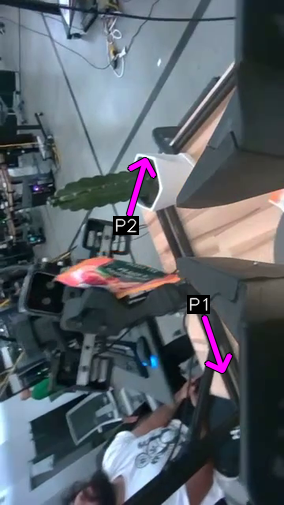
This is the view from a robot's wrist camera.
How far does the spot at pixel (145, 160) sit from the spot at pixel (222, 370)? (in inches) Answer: 24.6 inches.
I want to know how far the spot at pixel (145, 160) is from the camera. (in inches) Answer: 24.1 inches.
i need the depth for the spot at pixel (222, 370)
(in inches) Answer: 29.4 inches.
